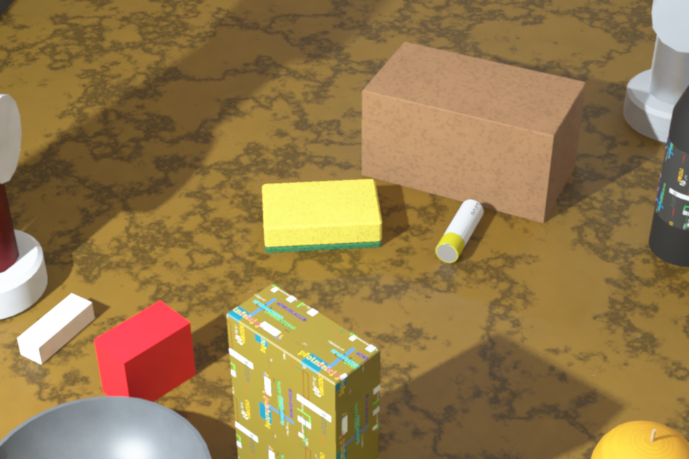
the box at 471,130 depth from viewpoint	111.7 cm
estimated depth of the block at 56,328	100.4 cm
the spot at pixel 367,451 z distance from camera	81.9 cm
depth of the battery at 459,231	110.1 cm
closer to viewer the spot at pixel 151,432 vs the spot at pixel 524,79	The spot at pixel 151,432
Distance (the battery at 459,231, the box at 471,130)	9.3 cm
depth to the spot at pixel 95,424	91.0 cm
point-to-point distance the spot at pixel 575,167–the block at 56,328	52.0 cm
